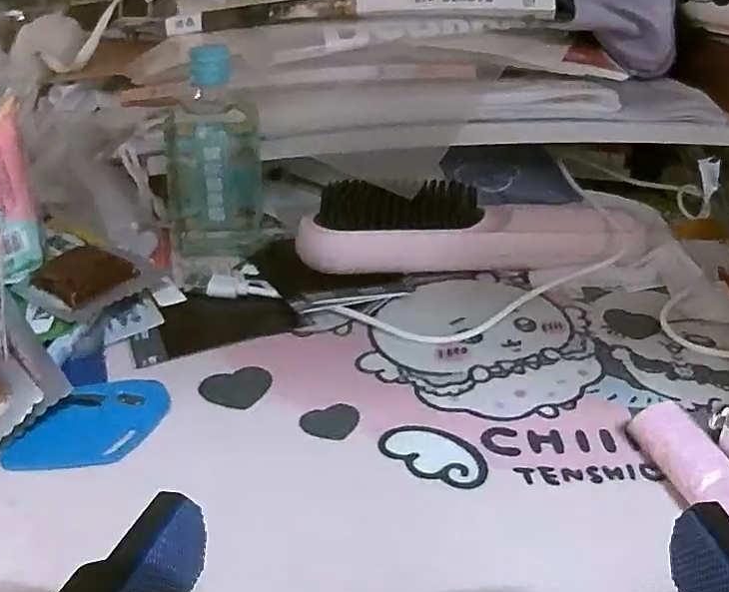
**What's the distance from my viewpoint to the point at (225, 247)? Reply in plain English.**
The point at (225, 247) is at a depth of 325 mm.

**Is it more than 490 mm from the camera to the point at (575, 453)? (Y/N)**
N.

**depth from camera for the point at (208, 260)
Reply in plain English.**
Along the camera's viewing axis, the point at (208, 260) is 316 mm out.

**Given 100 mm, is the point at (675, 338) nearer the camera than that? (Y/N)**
N.

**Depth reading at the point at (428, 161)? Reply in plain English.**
The point at (428, 161) is at a depth of 307 mm.

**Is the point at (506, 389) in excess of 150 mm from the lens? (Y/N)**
Y.

